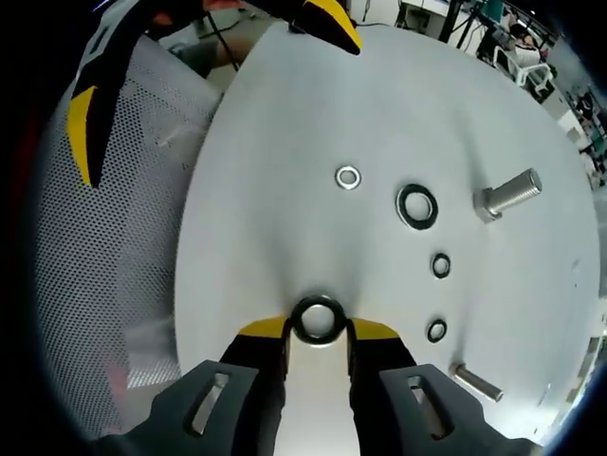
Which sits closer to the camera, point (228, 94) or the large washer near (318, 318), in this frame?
The large washer near (318, 318)
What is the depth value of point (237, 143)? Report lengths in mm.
~157 mm
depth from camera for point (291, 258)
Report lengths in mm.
~133 mm
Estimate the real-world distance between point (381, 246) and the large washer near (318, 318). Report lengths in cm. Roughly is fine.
~6 cm
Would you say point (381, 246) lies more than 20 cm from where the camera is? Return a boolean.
False
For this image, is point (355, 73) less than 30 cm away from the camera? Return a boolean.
True
